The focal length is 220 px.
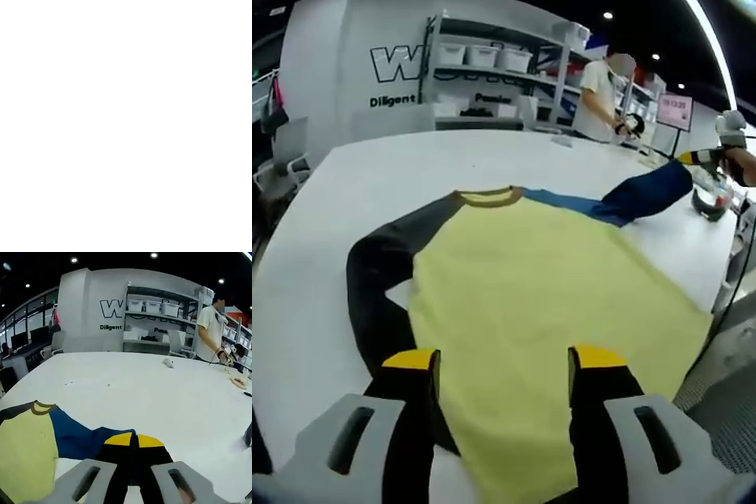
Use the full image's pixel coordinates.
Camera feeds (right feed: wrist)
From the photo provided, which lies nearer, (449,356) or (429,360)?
(429,360)

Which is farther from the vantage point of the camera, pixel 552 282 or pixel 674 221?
pixel 674 221

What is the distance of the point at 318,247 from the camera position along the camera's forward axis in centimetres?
25.0

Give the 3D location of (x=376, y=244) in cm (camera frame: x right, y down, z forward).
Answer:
(-15.0, -0.8, 23.2)

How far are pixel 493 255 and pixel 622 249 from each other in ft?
0.713

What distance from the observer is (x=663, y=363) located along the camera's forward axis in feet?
0.577

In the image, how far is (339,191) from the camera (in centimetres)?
38.7

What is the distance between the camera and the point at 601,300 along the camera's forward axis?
0.800ft

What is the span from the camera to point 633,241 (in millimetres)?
361

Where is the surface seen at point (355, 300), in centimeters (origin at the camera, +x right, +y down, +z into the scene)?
(-13.2, 4.3, 16.3)

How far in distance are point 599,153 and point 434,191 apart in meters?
0.951

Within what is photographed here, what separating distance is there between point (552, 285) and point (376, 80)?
2.723m

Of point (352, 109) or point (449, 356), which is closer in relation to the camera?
point (449, 356)

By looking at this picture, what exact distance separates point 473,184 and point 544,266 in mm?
265

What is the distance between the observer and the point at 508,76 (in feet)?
6.599

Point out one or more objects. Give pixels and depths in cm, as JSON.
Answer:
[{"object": "white tabletop", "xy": [373, 168], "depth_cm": 49.8}]

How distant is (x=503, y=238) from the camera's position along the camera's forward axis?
1.027ft

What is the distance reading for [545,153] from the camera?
0.767 meters
